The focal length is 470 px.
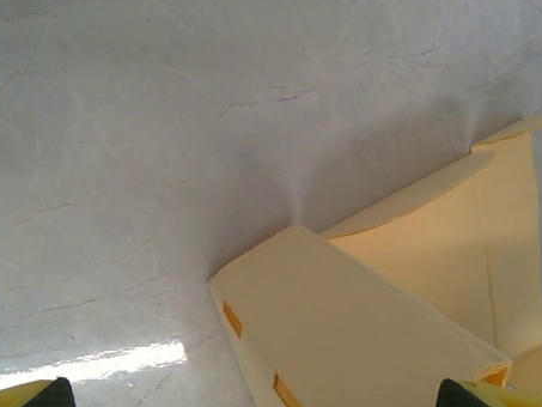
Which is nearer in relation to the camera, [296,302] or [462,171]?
[296,302]

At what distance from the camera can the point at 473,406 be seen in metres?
0.079

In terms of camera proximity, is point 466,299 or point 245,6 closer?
point 245,6

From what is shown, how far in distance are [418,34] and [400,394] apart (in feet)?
0.500

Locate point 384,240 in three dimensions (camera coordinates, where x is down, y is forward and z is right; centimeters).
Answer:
(1.6, 20.8, 5.0)

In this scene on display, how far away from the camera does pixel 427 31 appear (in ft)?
0.670

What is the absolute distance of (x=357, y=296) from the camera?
139 millimetres

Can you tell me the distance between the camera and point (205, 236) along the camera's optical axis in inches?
6.87

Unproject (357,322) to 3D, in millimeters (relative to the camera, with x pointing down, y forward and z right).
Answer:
(33, 130, 24)

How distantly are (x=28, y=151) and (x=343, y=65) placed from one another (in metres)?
0.119

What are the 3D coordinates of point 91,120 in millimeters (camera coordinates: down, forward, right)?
(-26, 148, -57)

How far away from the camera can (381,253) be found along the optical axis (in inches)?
8.25

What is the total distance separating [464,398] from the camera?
8.1 centimetres

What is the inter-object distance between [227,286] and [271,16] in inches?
3.82

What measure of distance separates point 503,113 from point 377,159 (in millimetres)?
79

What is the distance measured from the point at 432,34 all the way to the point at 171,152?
12.4 centimetres

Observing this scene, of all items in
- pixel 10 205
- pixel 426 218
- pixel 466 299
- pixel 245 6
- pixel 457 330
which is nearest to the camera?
pixel 457 330

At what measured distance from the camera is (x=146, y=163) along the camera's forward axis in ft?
0.522

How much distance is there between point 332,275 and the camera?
0.493 ft

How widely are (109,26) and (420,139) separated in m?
0.138

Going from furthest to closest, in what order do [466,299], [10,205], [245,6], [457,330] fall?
[466,299] → [245,6] → [10,205] → [457,330]

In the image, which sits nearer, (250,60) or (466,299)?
(250,60)

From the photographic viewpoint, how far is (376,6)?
0.190m
